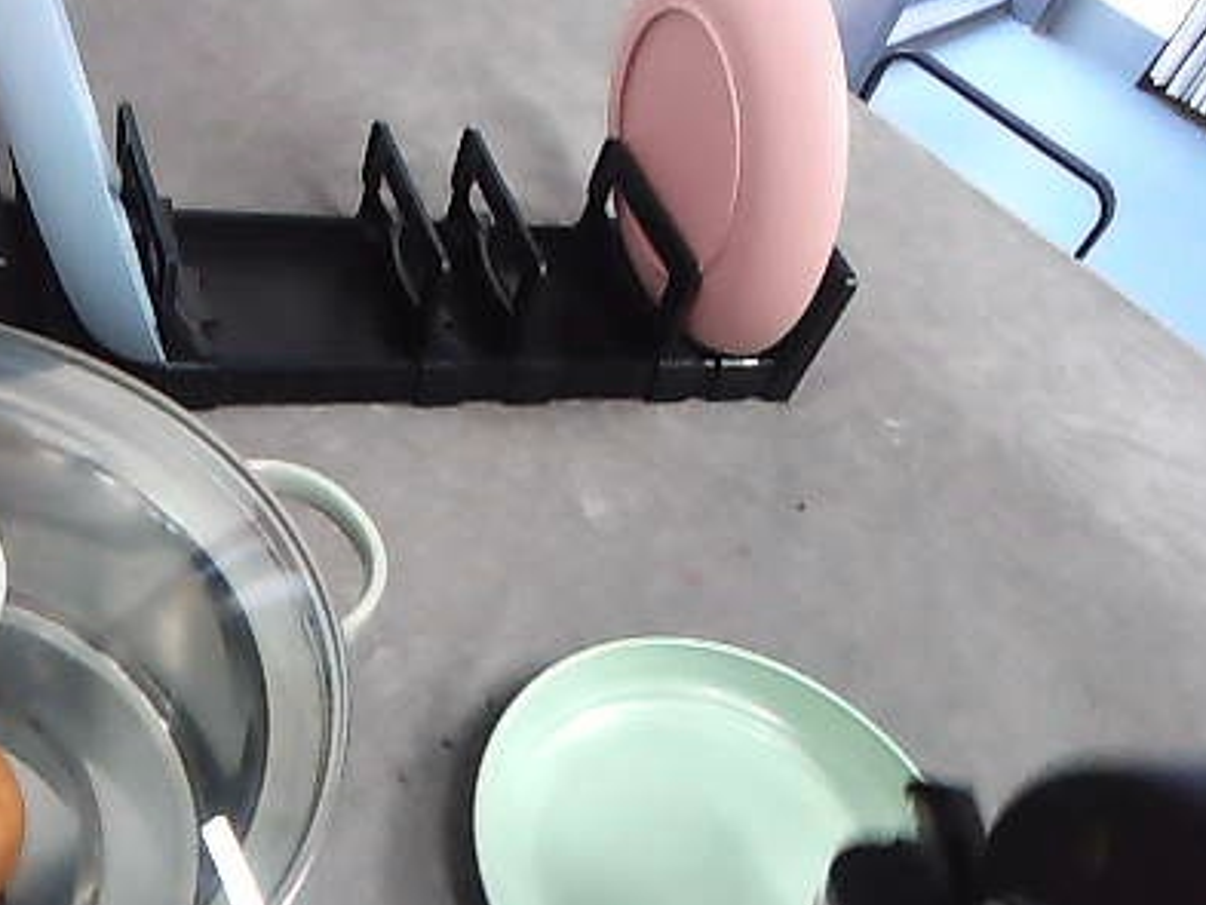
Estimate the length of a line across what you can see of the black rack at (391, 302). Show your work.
True span ≈ 11.0 cm
Opposite edges: (382, 400), (404, 162)
Apparent span = √((404 - 382)² + (400 - 162)²) = 239 px
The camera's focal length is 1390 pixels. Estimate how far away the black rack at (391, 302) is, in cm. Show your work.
Depth = focal length · true span / apparent span = 1390 · 11.0 / 239 = 64.0 cm
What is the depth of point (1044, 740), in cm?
63.8
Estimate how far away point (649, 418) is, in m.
0.704
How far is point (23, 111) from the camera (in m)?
0.472
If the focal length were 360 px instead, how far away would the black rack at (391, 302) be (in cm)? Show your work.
Depth = focal length · true span / apparent span = 360 · 11.0 / 239 = 16.6 cm
